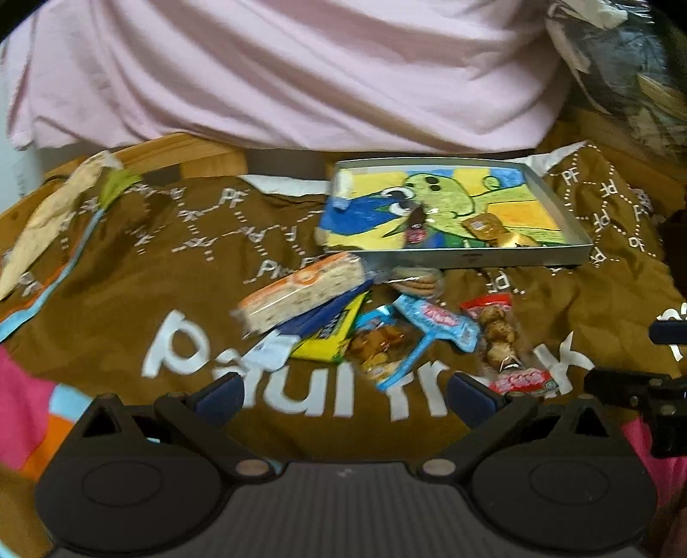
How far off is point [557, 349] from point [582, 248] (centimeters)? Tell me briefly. Going straight from point [582, 248] to point [557, 349] covers 17 centimeters.
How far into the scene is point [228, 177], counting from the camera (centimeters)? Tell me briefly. Along the camera's viewing axis, point [228, 177] is 45 centimeters out.
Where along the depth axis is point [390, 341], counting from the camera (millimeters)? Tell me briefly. In camera coordinates, point [390, 341] has a depth of 294 millimeters.
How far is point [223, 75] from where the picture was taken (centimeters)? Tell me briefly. The camera is separated from point [223, 75] by 40 centimeters.
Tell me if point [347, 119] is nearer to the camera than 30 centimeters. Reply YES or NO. NO
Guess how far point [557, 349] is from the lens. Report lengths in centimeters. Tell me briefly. Relative to the camera, point [557, 349] sits at a depth of 25 centimeters.
